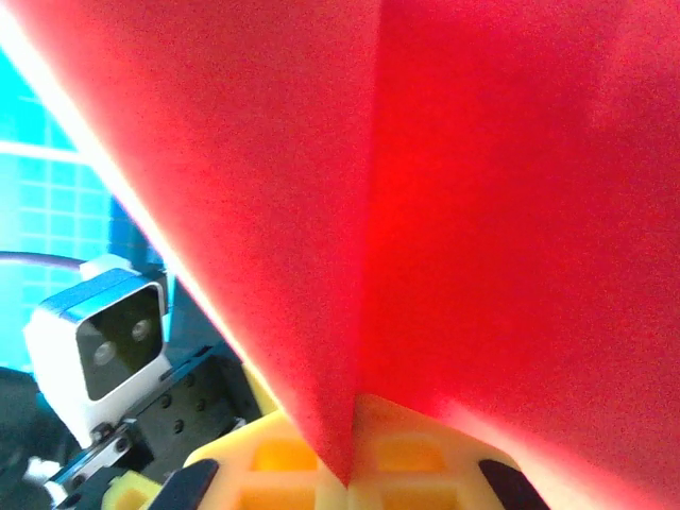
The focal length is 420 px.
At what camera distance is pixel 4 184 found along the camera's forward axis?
0.523 meters

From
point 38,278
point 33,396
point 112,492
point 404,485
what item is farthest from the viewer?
point 38,278

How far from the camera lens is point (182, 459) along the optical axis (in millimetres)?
206

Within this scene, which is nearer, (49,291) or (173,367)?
(173,367)

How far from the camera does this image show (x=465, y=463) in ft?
0.200

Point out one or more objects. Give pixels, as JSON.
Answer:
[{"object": "red paper", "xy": [447, 203]}]

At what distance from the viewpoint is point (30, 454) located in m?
0.218

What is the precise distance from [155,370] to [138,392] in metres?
0.012

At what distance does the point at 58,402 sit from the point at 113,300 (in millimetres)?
56

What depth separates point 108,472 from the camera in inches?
6.32

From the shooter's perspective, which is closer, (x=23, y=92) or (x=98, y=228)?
(x=23, y=92)

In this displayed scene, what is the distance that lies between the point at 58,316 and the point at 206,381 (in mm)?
86

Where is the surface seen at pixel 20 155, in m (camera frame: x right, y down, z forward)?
(-0.408, -0.132, 0.523)

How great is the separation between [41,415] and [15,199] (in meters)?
0.436

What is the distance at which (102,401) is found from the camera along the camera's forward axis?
0.585 ft

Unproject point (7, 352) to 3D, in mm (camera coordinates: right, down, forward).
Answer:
(-456, 127, 563)

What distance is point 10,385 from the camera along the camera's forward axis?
0.213 meters

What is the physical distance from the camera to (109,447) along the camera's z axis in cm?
18.2
